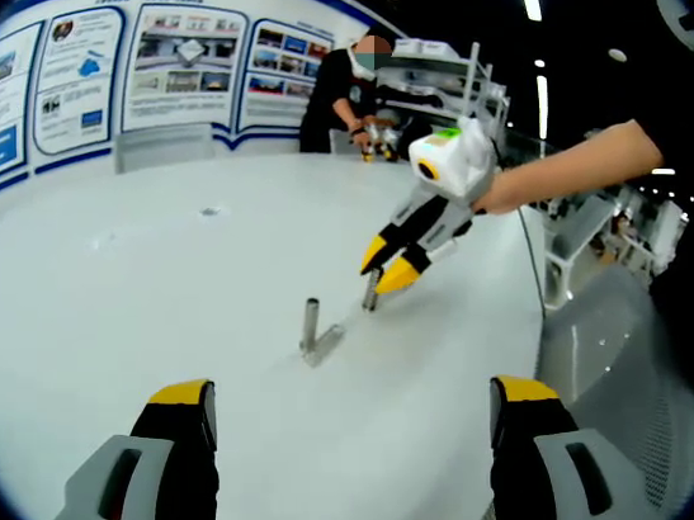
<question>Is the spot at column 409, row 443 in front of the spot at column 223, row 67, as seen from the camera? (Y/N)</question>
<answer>Y</answer>
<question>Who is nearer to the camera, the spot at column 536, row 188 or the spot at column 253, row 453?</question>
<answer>the spot at column 253, row 453</answer>
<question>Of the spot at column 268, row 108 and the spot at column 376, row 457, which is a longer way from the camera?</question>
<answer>the spot at column 268, row 108</answer>
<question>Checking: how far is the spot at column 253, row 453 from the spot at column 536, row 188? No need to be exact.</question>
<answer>38cm</answer>
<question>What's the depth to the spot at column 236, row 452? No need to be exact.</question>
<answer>15cm</answer>
